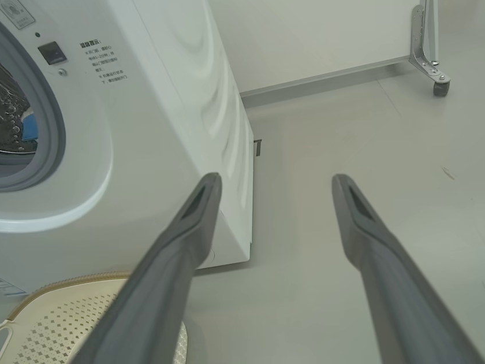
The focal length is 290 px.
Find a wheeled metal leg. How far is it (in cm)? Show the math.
Position in the image: (418, 59)
Edges: (412, 20), (439, 96)
Span in pixels = sqrt((439 - 412)^2 + (96 - 20)^2) = 81 px
True span: about 24.9 cm
Distance from the camera = focal length * true span / span in pixels = 290 * 24.9 / 81 = 89.1 cm
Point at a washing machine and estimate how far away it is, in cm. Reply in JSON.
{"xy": [71, 116], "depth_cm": 35.4}
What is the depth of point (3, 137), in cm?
48.9
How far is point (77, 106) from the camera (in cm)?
34.5
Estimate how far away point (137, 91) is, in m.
0.317
